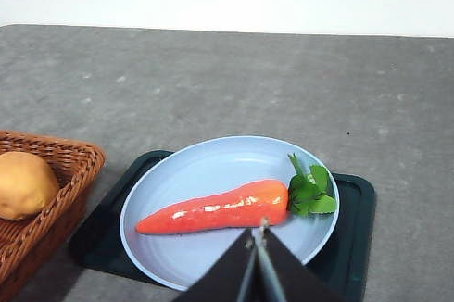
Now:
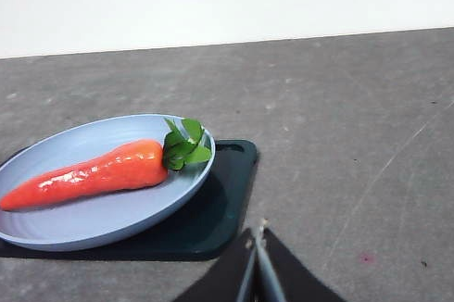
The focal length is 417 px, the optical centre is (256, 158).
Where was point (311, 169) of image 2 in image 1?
[433, 225]
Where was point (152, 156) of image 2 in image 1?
[278, 199]
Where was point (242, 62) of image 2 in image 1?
[348, 64]
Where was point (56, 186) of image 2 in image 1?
[189, 218]
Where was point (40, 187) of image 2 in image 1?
[174, 217]
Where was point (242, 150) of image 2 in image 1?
[359, 191]
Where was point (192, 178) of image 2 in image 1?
[312, 221]
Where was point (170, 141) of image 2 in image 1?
[295, 184]
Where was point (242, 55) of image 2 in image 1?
[347, 53]
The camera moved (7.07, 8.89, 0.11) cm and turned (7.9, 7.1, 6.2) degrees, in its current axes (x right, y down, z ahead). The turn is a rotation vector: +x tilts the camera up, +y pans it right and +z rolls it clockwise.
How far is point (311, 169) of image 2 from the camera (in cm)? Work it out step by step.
In image 1: (433, 225)
Lens distortion: small
Without the rotation = (433, 225) rotated by (-7.9, -7.1, -6.2) degrees = (388, 264)
Shift in y = 264 - 169 = 95 px
Pixels from centre = 264 - 158 = 106 px
Depth = (focal length * move down - pixels from centre * move ahead) / shift = (417 * 8.89 - 106 * 0.11) / 95 = (3707.13 - 11.66) / 95 = 3695.47 / 95 = 38.9 cm
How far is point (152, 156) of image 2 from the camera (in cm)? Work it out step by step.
In image 1: (278, 199)
Lens distortion: small
Without the rotation = (278, 199) rotated by (-7.9, -7.1, -6.2) degrees = (234, 258)
Shift in y = 258 - 156 = 102 px
Pixels from centre = 258 - 158 = 100 px
Depth = (focal length * move down - pixels from centre * move ahead) / shift = (417 * 8.89 - 100 * 0.11) / 102 = (3707.13 - 11) / 102 = 3696.13 / 102 = 36.2 cm
